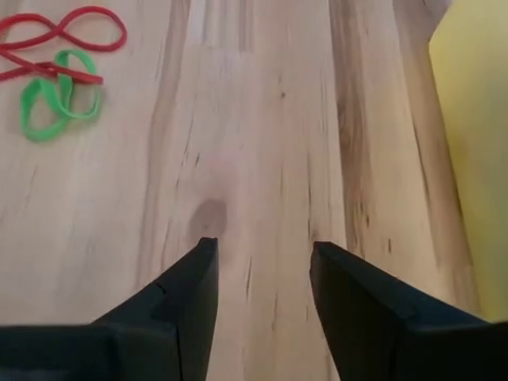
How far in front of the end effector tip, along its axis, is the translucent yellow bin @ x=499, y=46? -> 7.1 cm
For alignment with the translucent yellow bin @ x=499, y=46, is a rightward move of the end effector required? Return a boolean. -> true
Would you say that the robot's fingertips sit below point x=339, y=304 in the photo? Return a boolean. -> false
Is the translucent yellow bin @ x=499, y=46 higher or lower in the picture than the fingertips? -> higher
